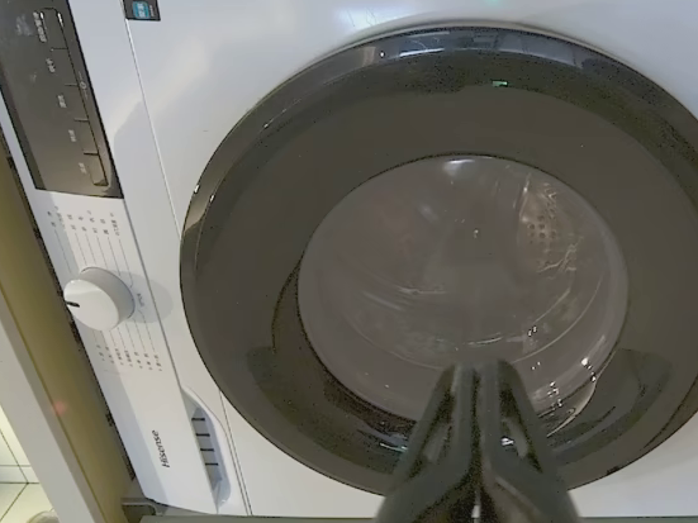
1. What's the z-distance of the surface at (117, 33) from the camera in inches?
approximately 19.4 in
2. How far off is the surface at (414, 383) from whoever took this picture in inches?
approximately 24.7 in
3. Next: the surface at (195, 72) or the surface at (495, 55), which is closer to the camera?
the surface at (495, 55)
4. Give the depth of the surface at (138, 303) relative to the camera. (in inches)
approximately 24.3 in
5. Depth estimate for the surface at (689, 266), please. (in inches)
approximately 18.2 in
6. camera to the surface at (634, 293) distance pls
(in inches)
approximately 19.9 in
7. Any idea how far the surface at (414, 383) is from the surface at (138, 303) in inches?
approximately 10.6 in
